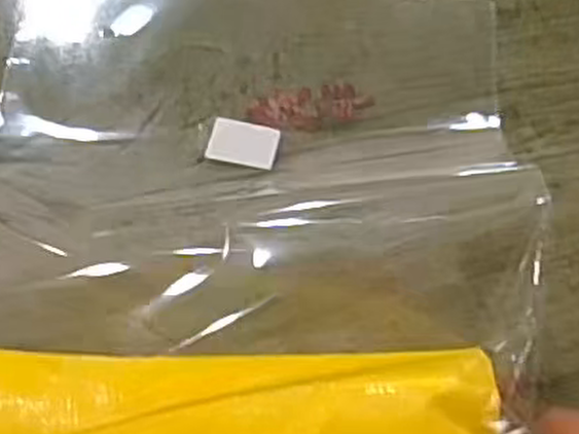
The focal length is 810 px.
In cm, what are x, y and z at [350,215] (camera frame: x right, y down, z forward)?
(3.2, -0.1, 45.1)

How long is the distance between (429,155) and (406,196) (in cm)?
3.4

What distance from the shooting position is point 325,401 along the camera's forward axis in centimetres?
35.7

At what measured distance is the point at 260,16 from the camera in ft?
1.656

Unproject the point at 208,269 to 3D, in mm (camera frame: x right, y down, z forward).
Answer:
(-45, 28, 439)

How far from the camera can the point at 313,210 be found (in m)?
0.452

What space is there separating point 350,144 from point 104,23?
0.565ft

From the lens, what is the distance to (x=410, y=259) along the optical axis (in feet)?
1.469

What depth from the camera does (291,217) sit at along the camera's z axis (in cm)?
45.0

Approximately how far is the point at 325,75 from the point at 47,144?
0.173 m

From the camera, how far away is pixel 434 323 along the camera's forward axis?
44.3 centimetres

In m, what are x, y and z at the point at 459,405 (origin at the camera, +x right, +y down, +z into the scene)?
(0.074, 0.083, 0.373)

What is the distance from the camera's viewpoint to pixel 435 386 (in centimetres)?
37.5

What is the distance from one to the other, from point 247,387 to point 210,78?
0.208m

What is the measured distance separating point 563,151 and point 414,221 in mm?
110

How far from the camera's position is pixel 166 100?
480mm

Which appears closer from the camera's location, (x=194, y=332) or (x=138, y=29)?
(x=194, y=332)

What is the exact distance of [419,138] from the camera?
48.1 centimetres

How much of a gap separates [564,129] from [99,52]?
28.5cm
